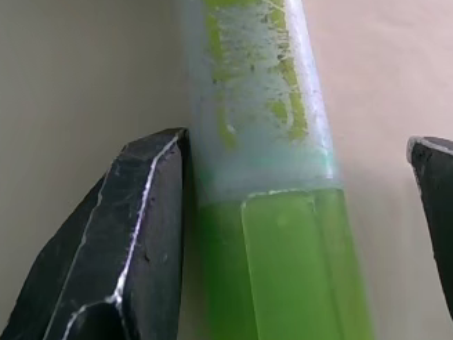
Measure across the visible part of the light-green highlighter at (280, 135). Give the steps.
Real span ≈ 2.5 cm
Edge pixels: (192, 153), (328, 126)
Span in the image = √((328 − 192)² + (153 − 126)²) = 139 px
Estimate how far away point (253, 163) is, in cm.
9.2
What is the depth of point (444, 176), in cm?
9.3
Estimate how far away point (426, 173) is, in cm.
10.1
